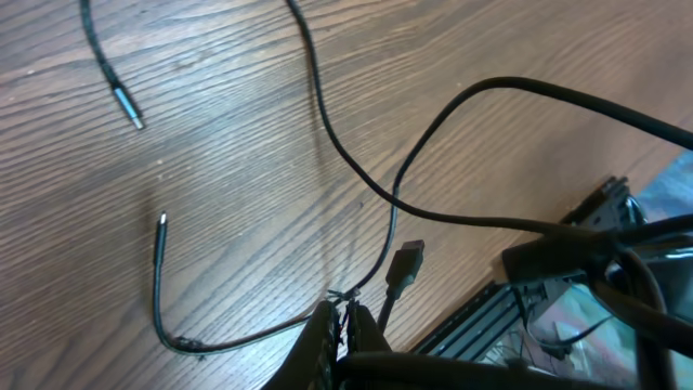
Less than 0.36 meters between the lens and pixel [35, 43]? Reply YES or NO.
=> YES.
Would you say pixel [415, 69] lies more than 0.1 meters from where the camera is? Reply YES or NO.
=> YES.
Could you work out the distance between pixel [469, 138] and pixel [415, 69]? Tell me briefly.
=> 0.097 meters or so.
How far away from the viewer does pixel [96, 239] sit? Tell me briefly.
=> Around 0.241 meters.
How far does the camera sit from pixel [469, 138]? Tell me briefly.
=> Roughly 0.375 meters from the viewpoint.
Which of these two is further from the camera: pixel [361, 179], pixel [49, 89]? Tell me briefly.
=> Pixel [361, 179] lies farther out.
